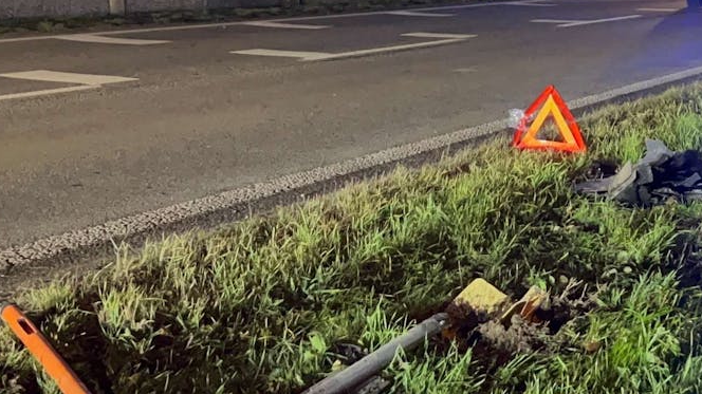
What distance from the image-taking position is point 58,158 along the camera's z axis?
6653 mm

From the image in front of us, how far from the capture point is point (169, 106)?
866 centimetres

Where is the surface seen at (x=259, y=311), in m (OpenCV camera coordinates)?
(-0.29, 0.36, 3.97)

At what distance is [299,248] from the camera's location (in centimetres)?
452

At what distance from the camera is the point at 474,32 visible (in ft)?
52.1

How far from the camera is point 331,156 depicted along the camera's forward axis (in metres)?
7.06

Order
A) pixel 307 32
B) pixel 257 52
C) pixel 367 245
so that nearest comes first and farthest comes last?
pixel 367 245 → pixel 257 52 → pixel 307 32

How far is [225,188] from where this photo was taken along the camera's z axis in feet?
20.1

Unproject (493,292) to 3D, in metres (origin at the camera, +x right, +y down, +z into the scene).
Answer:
(0.47, 0.31, 4.08)

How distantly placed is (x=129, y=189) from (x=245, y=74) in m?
4.69

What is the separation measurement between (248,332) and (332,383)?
569mm

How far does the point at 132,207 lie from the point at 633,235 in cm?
223

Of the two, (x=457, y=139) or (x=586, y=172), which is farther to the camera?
(x=457, y=139)

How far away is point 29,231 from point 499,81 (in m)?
6.23

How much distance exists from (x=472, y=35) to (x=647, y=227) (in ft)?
34.8

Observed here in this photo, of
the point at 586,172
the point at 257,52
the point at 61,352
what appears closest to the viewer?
the point at 61,352

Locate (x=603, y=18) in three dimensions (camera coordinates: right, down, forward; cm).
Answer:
(386, -272, 1937)

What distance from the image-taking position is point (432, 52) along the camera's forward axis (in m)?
13.1

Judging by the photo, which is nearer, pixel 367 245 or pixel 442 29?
pixel 367 245

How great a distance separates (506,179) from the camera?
570cm

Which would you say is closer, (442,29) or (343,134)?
(343,134)

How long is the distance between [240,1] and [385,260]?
1671 cm

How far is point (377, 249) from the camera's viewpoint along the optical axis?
457 centimetres
